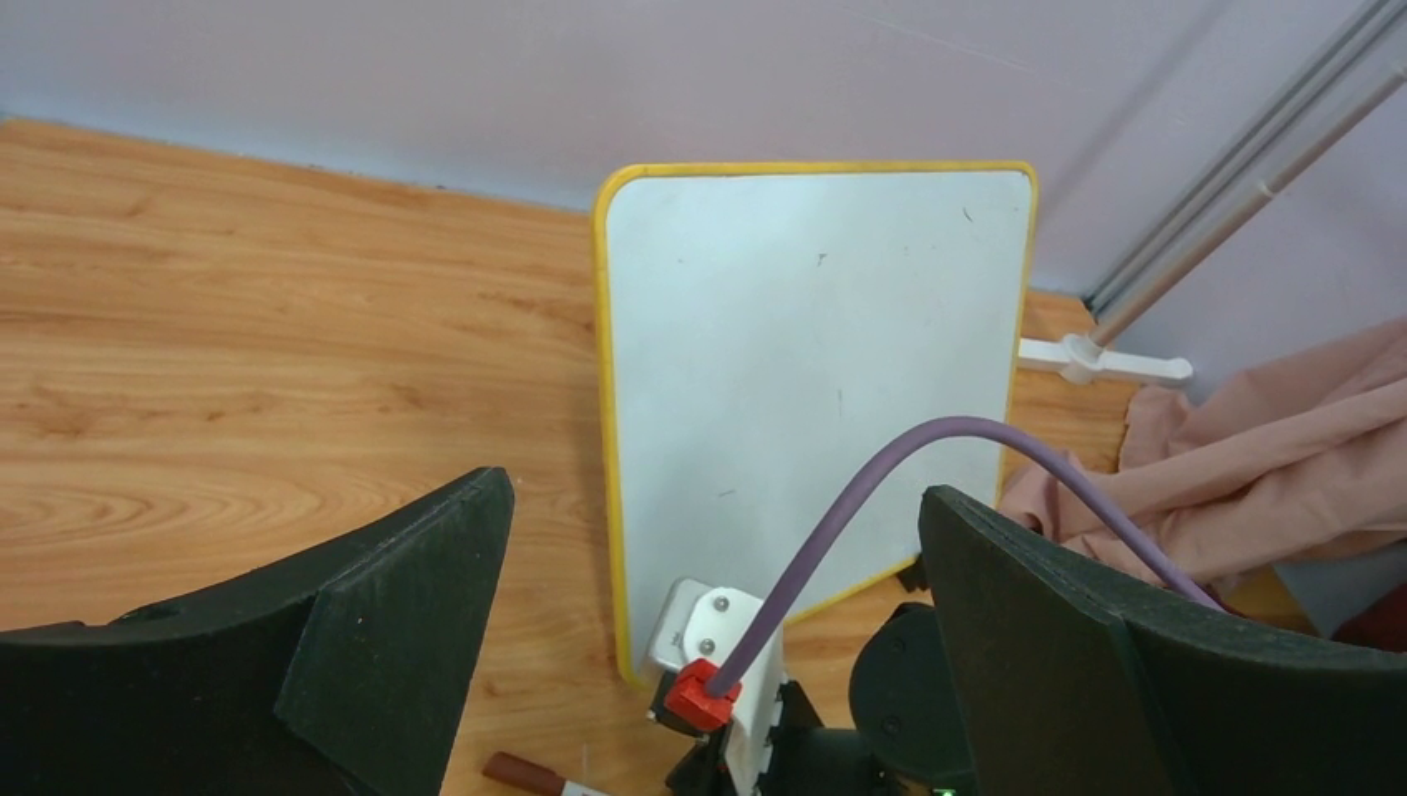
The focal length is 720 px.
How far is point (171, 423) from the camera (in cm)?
42.3
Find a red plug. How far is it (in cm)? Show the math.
Pixel: (701, 708)
Endpoints: (677, 678), (731, 714)
Apparent size = √((731 - 677)² + (714 - 678)²) = 65 px
Physical size ≈ 2.1 cm
Depth = focal length · physical size / apparent size = 720 · 2.1 / 65 = 23.3 cm
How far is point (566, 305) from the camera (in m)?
0.60
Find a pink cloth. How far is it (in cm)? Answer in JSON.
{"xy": [1258, 480], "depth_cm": 45.6}
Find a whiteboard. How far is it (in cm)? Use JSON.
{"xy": [813, 286], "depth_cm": 39.2}
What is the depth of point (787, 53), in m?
0.64
